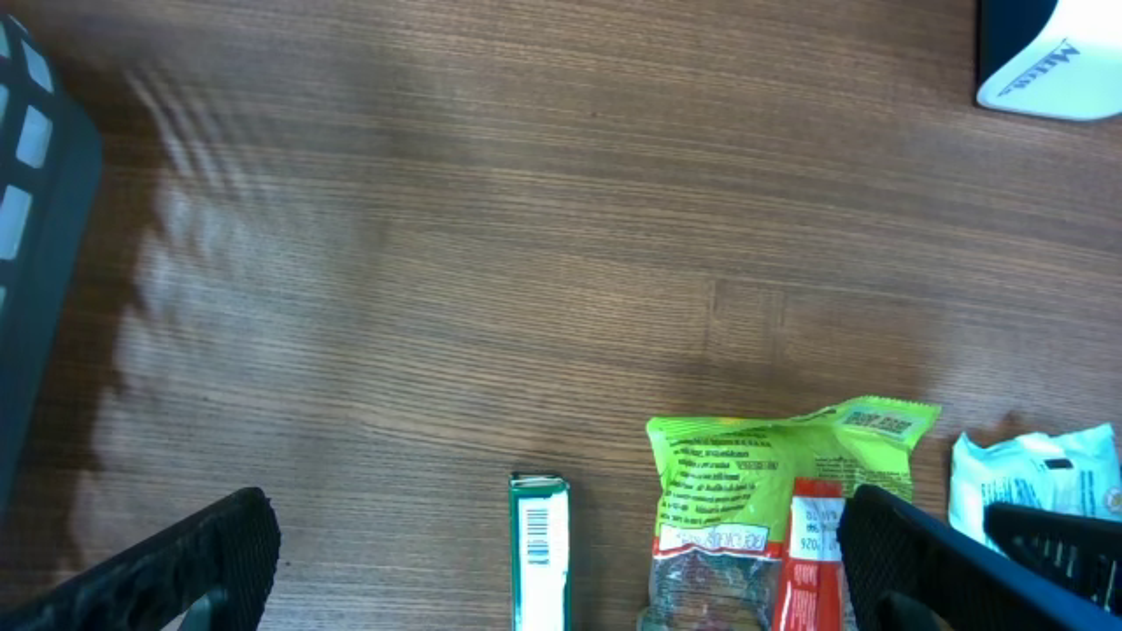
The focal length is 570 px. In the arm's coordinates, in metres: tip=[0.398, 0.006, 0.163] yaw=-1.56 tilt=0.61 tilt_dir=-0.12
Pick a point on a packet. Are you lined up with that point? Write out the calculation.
Packet: pixel (1038, 472)
Going straight down, the gripper lands at: (524, 441)
Gap right in the image ≈ 0.236 m
Gap up in the image ≈ -0.011 m
Image right, in the arm's axes = (cos(yaw), sin(yaw)) = (cos(-1.56), sin(-1.56)) = (0.011, -1.000)
Image up, in the arm's axes = (-sin(yaw), cos(yaw)) = (1.000, 0.011)
Move = gap right × image right + gap up × image up = 0.236 × (0.011, -1.000) + (-0.011) × (1.000, 0.011) = (-0.008, -0.236) m
New position = tip + move = (0.398, 0.006) + (-0.008, -0.236) = (0.390, -0.230) m
Distance to move = √((-0.008)² + (-0.236)²) = 0.236 m
Lined up (within 0.02 m)? 0.236 ≥ 0.02, so no
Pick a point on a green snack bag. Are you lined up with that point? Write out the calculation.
Green snack bag: pixel (730, 461)
Going straight down, the gripper lands at: (524, 441)
Gap right in the image ≈ 0.086 m
Gap up in the image ≈ -0.005 m
Image right, in the arm's axes = (cos(yaw), sin(yaw)) = (cos(-1.56), sin(-1.56)) = (0.011, -1.000)
Image up, in the arm's axes = (-sin(yaw), cos(yaw)) = (1.000, 0.011)
Move = gap right × image right + gap up × image up = 0.086 × (0.011, -1.000) + (-0.005) × (1.000, 0.011) = (-0.004, -0.086) m
New position = tip + move = (0.398, 0.006) + (-0.004, -0.086) = (0.394, -0.080) m
Distance to move = √((-0.004)² + (-0.086)²) = 0.086 m
Lined up (within 0.02 m)? 0.086 ≥ 0.02, so no
